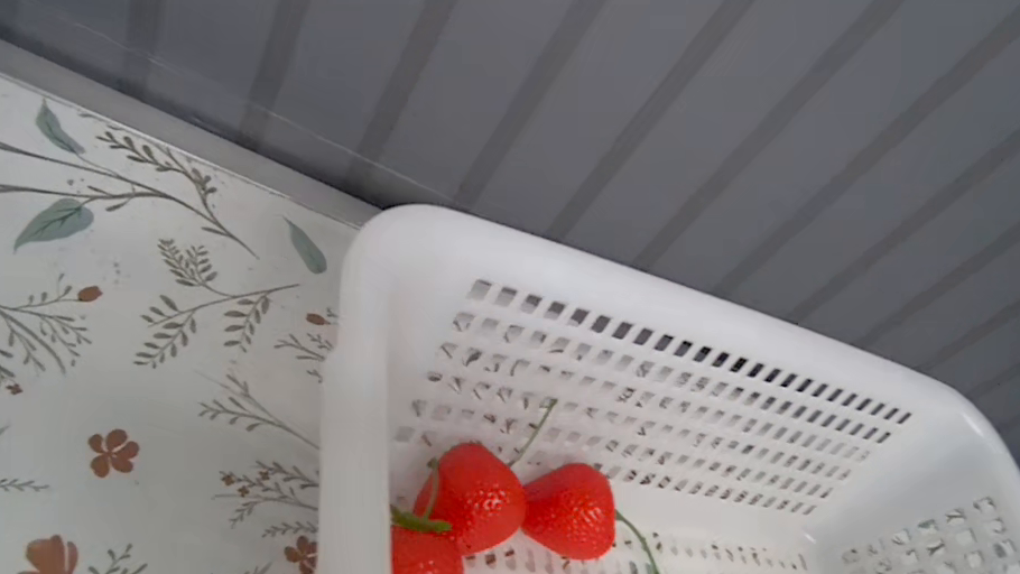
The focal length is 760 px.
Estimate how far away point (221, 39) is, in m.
0.346
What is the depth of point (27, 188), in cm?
29.1
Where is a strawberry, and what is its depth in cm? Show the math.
Location: (473, 490)
Opposite edges: (436, 465), (512, 534)
Size in pixels = sqrt((512 - 436)^2 + (534 - 465)^2) = 103 px
Physical size: about 3.8 cm
Depth = focal length * physical size / size in pixels = 760 * 3.8 / 103 = 28.0 cm
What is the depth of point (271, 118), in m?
0.377
